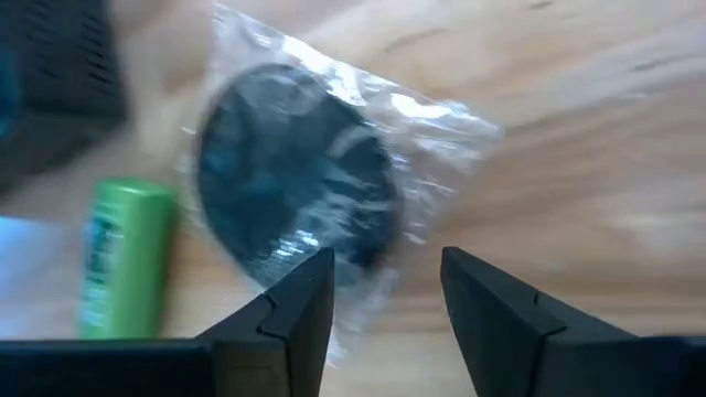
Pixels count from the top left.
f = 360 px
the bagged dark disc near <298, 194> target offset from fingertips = left: 3.3 centimetres, then up: 1.1 centimetres, then forward: 2.8 centimetres
